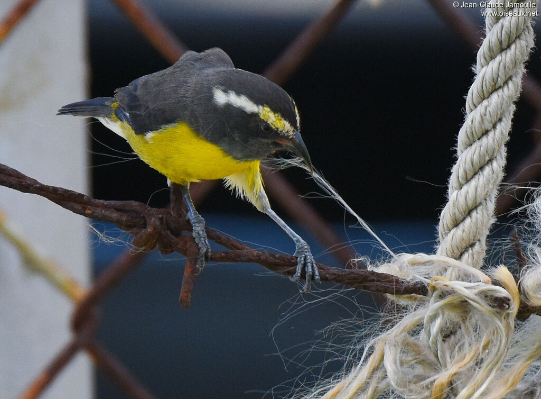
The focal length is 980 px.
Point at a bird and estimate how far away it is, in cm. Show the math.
Location: (206, 134)
Endpoints: (131, 82), (319, 277)
Span in the image = sqrt((319 - 131)**2 + (277 - 82)**2) = 271 px
Physical span ~ 8.7 cm
Depth = focal length * physical span / span in the image = 980 * 8.7 / 271 = 31.5 cm
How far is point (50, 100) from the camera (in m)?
0.380
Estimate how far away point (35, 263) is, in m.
0.375
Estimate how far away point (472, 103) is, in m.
0.252
